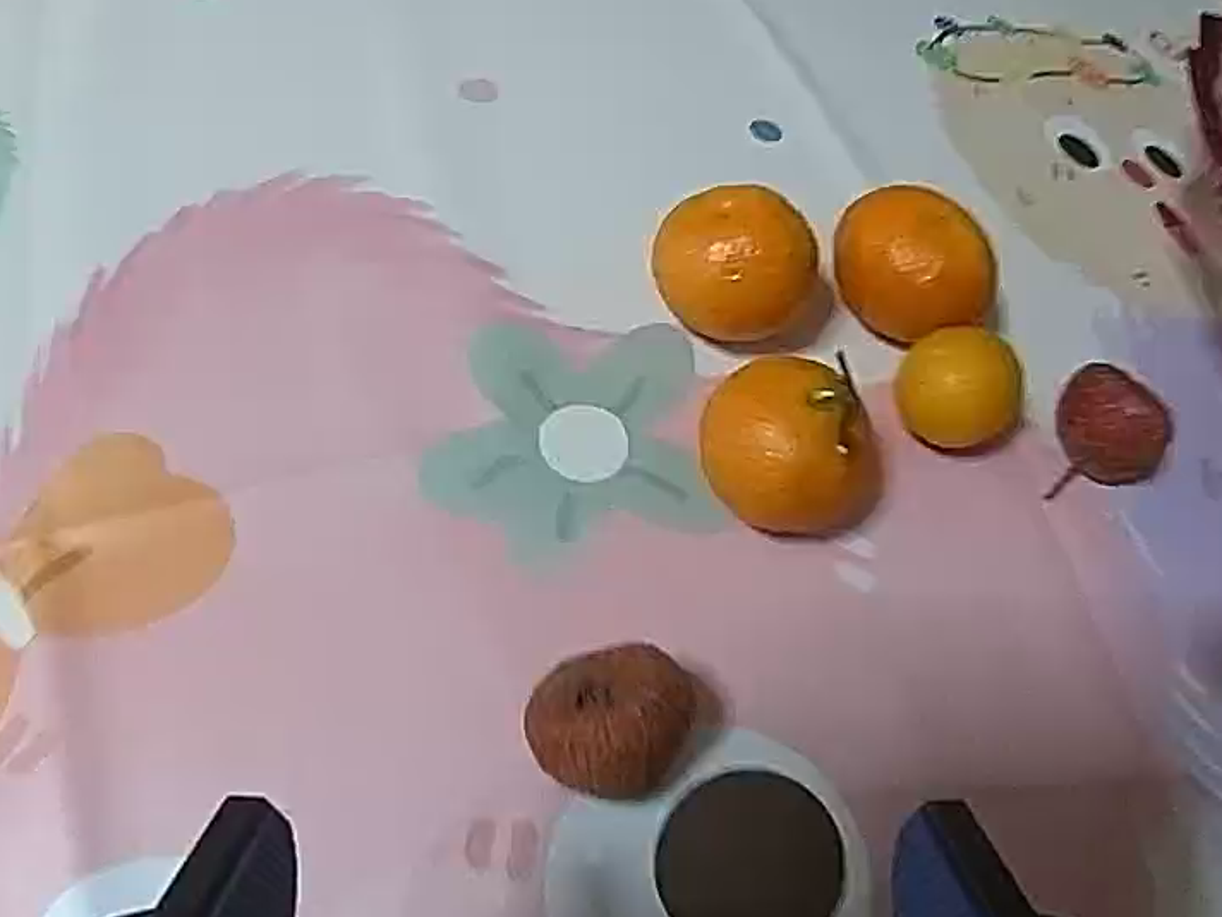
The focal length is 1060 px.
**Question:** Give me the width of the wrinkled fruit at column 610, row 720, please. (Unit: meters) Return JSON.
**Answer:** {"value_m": 0.032}

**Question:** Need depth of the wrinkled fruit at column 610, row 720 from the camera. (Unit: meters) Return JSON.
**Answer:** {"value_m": 0.193}

